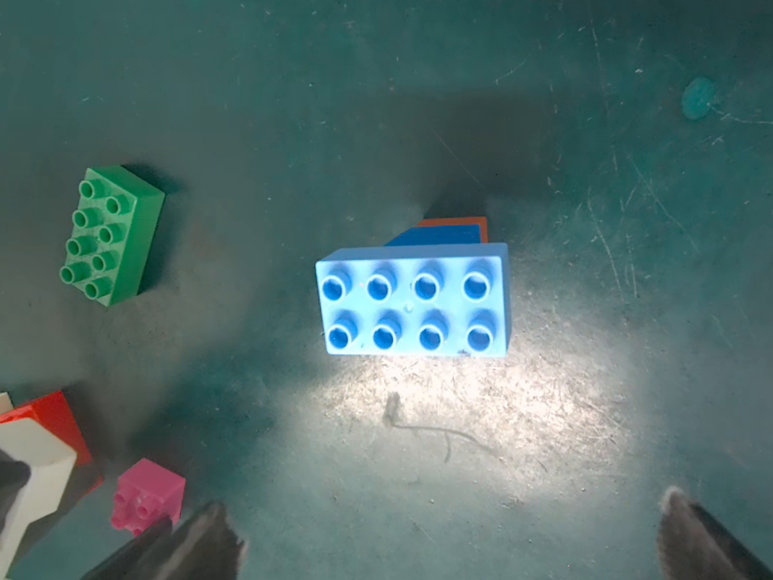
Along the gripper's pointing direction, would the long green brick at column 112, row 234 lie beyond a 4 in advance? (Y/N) Y
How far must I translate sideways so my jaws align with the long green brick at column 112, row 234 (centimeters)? Left 17.3 cm
